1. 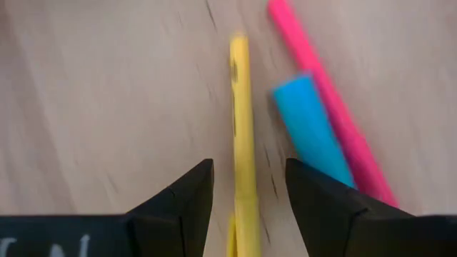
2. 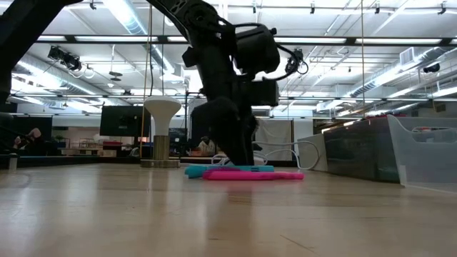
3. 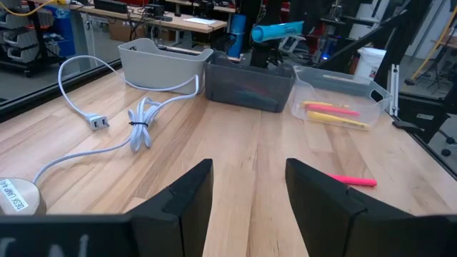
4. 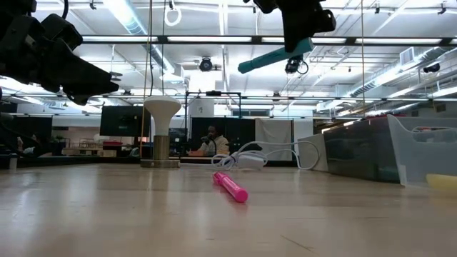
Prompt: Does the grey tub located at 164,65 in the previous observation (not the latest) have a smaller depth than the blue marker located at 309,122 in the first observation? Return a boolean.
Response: false

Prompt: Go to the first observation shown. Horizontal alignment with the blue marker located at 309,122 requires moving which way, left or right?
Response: right

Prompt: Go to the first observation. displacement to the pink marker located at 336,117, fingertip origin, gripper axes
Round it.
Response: right: 0.04 m, then up: 0.02 m, then forward: 0.01 m

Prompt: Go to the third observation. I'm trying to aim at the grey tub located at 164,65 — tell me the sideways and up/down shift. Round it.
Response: left: 0.15 m, then up: 0.02 m

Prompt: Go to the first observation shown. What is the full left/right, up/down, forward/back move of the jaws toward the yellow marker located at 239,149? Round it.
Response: left: 0.01 m, then up: 0.01 m, then back: 0.00 m

